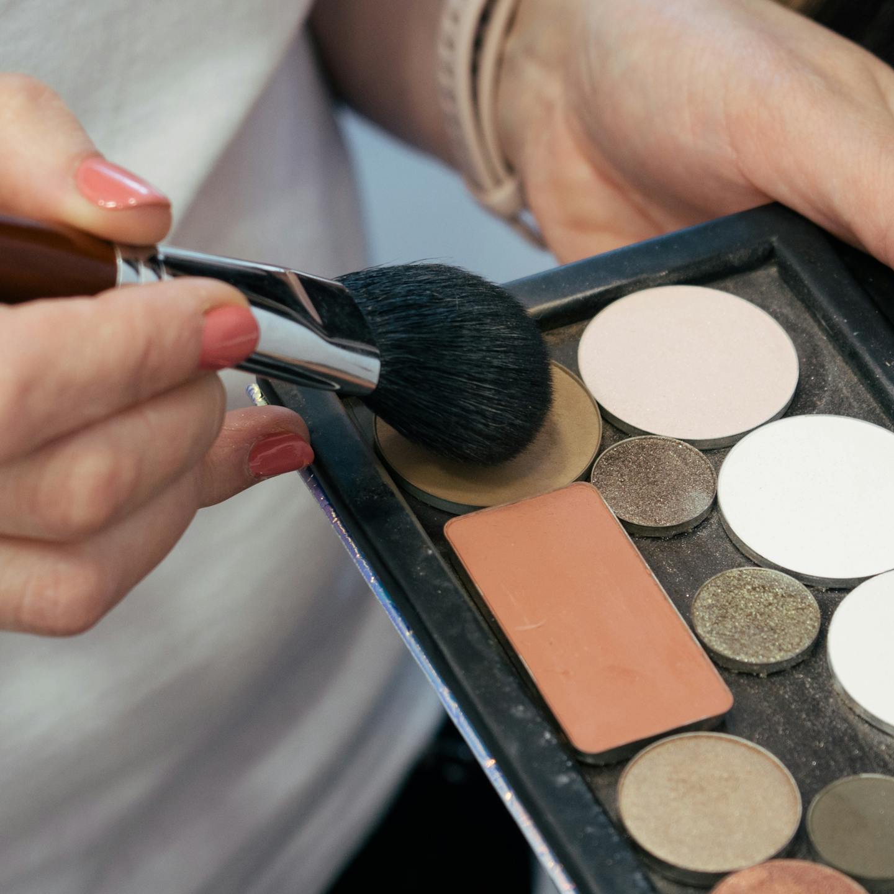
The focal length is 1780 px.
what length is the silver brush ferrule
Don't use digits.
Five centimetres
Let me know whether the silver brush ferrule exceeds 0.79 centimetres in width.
Yep
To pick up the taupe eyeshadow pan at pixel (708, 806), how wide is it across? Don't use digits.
Three centimetres
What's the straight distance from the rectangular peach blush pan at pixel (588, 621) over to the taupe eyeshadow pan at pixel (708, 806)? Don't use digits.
Four centimetres
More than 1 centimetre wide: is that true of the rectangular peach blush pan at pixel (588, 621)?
Yep
